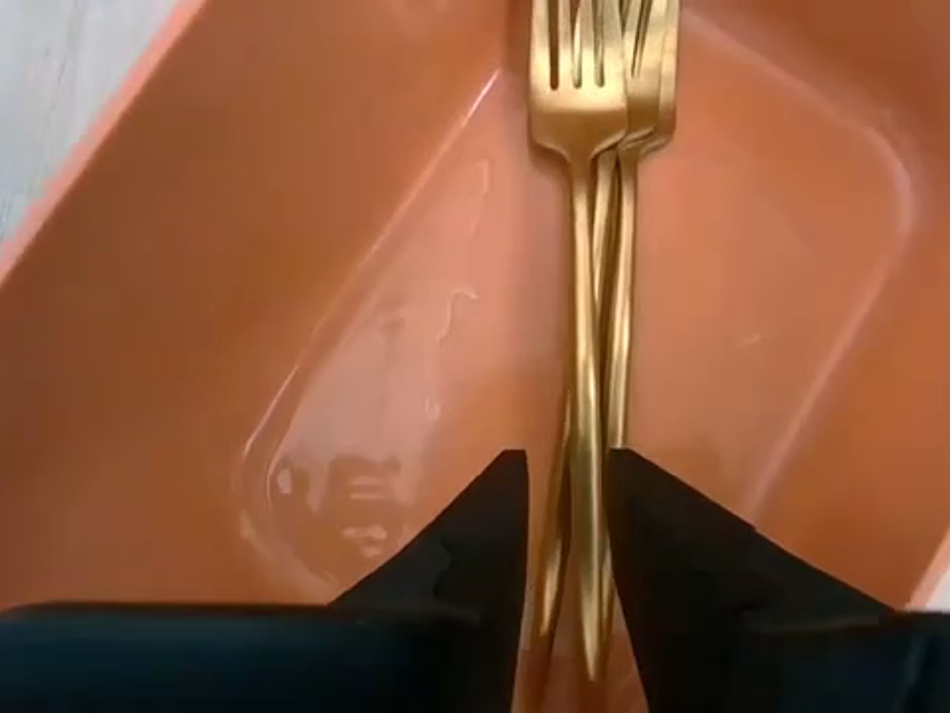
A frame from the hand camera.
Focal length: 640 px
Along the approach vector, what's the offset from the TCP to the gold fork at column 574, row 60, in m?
0.070
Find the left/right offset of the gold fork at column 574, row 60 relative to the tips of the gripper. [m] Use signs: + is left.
-0.006
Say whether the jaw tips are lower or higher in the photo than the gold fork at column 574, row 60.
lower
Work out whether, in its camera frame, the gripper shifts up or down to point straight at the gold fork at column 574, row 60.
up
